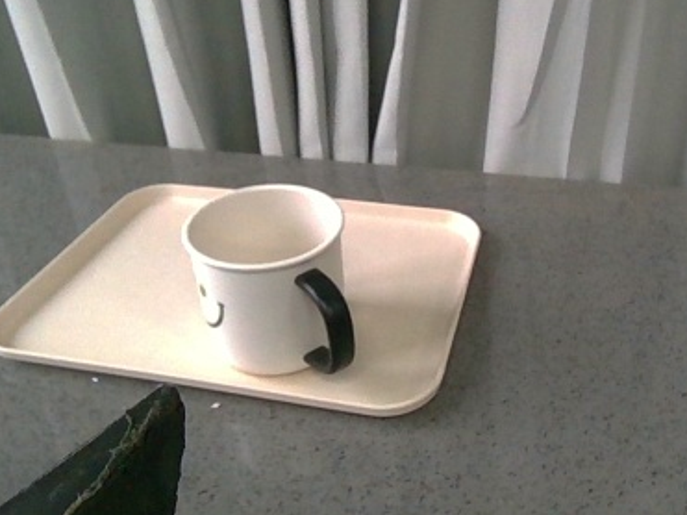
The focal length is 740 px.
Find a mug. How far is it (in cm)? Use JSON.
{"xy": [267, 278], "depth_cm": 40.2}
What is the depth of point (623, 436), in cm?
40.9
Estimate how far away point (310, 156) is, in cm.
71.2
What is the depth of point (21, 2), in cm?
66.4
